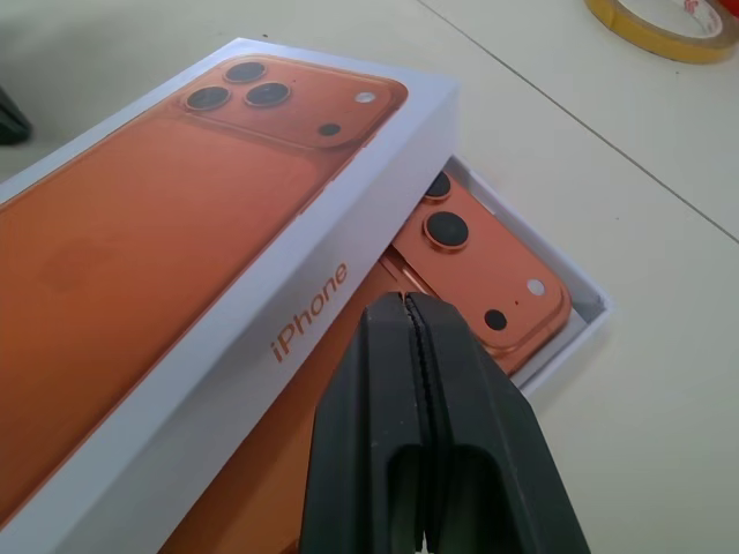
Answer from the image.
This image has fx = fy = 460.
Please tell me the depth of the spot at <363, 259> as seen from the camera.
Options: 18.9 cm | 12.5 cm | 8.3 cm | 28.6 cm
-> 12.5 cm
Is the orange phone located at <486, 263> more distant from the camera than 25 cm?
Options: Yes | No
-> No
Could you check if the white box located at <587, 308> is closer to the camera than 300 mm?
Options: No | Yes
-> Yes
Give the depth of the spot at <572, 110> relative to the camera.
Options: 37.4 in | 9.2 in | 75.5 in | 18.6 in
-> 9.2 in
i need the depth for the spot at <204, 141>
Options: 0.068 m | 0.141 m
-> 0.141 m
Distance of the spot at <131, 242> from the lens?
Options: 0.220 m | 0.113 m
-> 0.113 m
